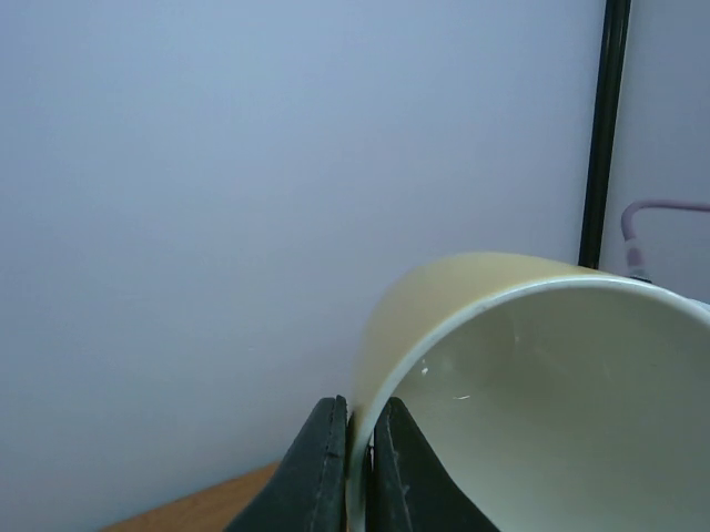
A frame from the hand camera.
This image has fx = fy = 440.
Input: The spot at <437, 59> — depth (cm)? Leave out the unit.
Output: 65.2
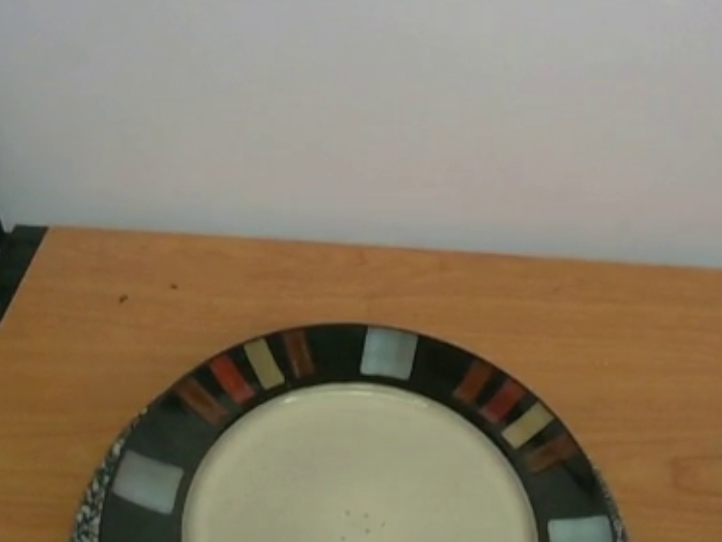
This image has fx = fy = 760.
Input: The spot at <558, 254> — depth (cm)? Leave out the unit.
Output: 59.3
